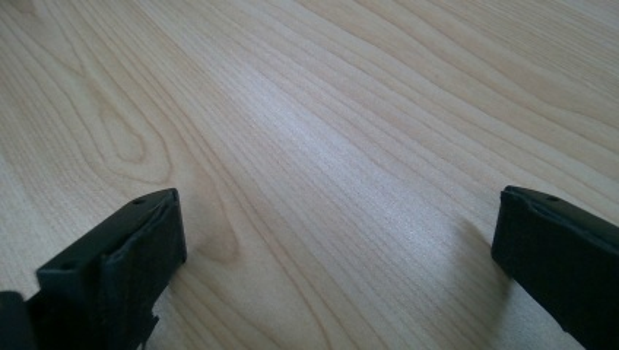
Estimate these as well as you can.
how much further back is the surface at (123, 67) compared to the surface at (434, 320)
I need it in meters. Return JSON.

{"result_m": 0.043}

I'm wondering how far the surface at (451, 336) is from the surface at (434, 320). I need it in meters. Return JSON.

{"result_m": 0.006}

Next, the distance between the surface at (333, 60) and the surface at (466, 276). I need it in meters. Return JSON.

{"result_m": 0.094}

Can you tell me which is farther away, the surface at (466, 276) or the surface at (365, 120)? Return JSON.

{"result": "surface at (365, 120)"}

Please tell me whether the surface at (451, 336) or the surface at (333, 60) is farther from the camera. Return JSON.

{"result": "surface at (333, 60)"}

